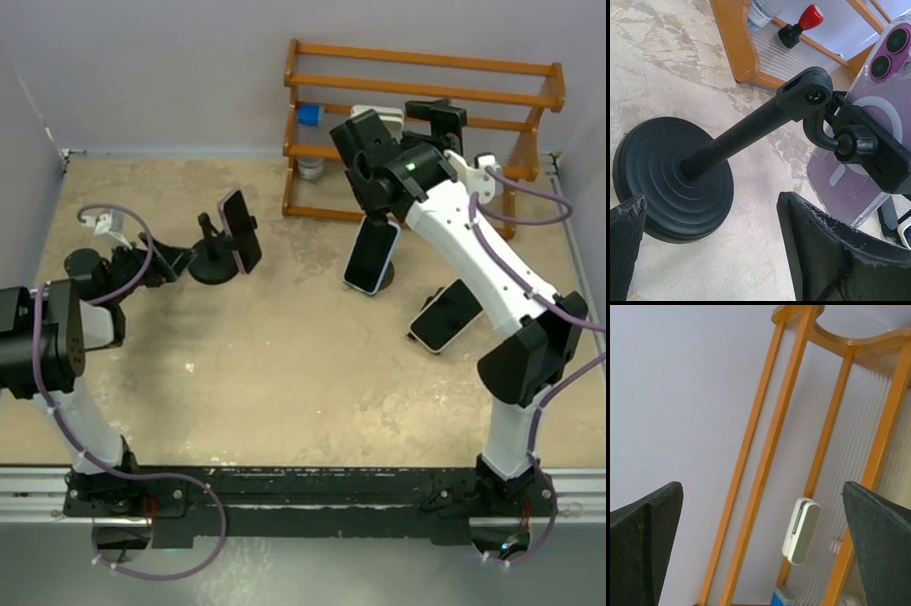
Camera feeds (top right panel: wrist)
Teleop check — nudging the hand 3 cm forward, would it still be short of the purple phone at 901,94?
Yes.
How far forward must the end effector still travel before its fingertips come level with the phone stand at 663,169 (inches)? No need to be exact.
The forward offset of the phone stand at 663,169 from the gripper's fingertips along the gripper's pointing direction is 2 in.
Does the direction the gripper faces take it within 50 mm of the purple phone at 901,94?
No.
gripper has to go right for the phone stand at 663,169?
No.
